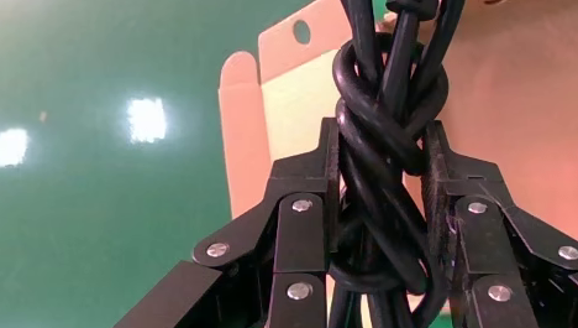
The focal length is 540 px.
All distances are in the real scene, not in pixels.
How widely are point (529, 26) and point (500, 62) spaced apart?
3.6 centimetres

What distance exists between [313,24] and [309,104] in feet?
0.24

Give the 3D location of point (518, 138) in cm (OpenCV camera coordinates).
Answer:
(18.5, -2.1, 41.5)

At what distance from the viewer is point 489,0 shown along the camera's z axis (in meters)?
0.41

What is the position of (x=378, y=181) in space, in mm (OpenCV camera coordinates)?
(25, 5, 147)

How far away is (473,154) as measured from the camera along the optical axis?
0.43 metres

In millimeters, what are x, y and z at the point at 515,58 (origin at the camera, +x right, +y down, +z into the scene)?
(185, -86, 417)

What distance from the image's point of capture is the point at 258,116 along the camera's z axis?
0.55 m

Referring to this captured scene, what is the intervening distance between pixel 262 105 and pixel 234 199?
99mm

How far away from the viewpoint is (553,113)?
401 millimetres

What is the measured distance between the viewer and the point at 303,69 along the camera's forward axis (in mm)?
511

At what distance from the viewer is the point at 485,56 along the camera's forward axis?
0.43m

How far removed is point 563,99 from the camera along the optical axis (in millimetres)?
398

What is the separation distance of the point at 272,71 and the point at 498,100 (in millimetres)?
225

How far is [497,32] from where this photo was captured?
0.43 m

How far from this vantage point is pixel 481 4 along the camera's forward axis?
0.41 m

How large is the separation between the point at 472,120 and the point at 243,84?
0.797 feet
